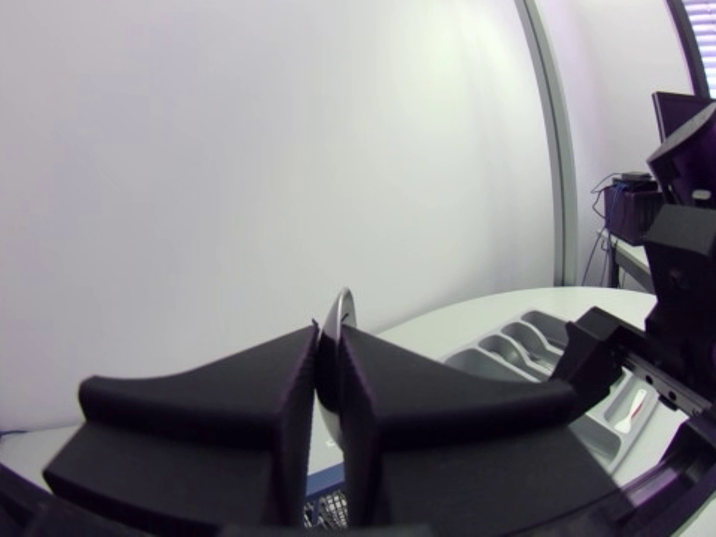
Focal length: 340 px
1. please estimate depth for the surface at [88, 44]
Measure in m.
0.394 m
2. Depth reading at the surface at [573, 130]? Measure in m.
1.209 m
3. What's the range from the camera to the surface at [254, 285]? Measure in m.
0.668 m
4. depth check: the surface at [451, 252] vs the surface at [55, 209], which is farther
the surface at [451, 252]
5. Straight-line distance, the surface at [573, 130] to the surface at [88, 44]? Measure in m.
1.730 m
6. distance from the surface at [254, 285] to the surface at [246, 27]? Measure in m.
0.555 m
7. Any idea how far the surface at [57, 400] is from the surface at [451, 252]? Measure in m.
1.065 m
